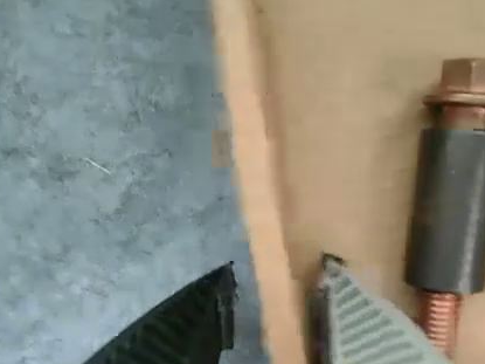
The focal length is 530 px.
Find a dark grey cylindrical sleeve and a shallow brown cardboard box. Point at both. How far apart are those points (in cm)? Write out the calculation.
Dark grey cylindrical sleeve: at (463, 164), depth ≈ 11.6 cm
Shallow brown cardboard box: at (338, 18), depth ≈ 12.3 cm
Offset across the image ≈ 4.3 cm
Depth offset = 12.3 - 11.6 = 0.7 cm
Straight-line distance = sqrt(offset across the image^2 + depth offset^2) = sqrt(4.3^2 + 0.7^2) = 4.4 cm
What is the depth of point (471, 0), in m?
0.120
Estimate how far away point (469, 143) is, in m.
0.116
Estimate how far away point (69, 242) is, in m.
0.135
